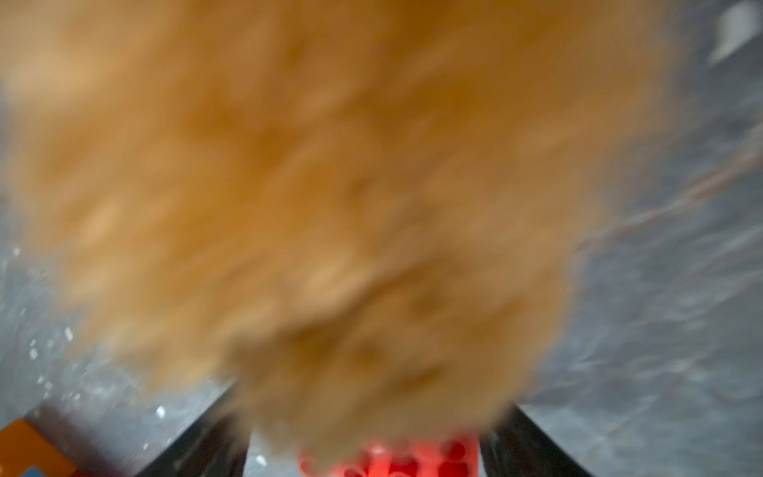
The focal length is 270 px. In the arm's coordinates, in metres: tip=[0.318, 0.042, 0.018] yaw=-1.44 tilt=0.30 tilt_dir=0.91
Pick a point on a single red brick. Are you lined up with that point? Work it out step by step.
Single red brick: pixel (412, 458)
Spot straight below the gripper: (376, 371)
Gap right in the image ≈ 0.016 m
Gap up in the image ≈ -0.012 m
Image right, in the arm's axes = (cos(yaw), sin(yaw)) = (cos(-1.44), sin(-1.44)) = (0.130, -0.991)
Image up, in the arm's axes = (-sin(yaw), cos(yaw)) = (0.991, 0.130)
Move = gap right · image right + gap up · image up = 0.016 · (0.130, -0.991) + (-0.012) · (0.991, 0.130) = (-0.010, -0.017) m
New position = tip + move = (0.318, 0.042) + (-0.010, -0.017) = (0.308, 0.025) m
Length of the move = √((-0.010)² + (-0.017)²) = 0.01972 m
Lined up (within 0.02 m)? 0.01972 < 0.02, so yes
